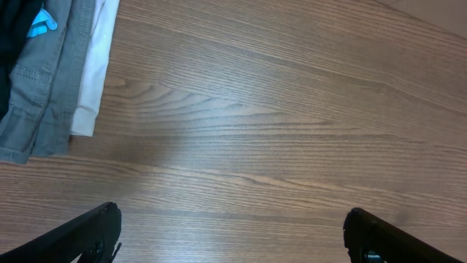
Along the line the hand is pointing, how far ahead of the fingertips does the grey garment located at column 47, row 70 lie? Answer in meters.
Around 0.208 meters
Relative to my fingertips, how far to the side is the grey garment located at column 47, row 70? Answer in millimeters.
219 millimeters left
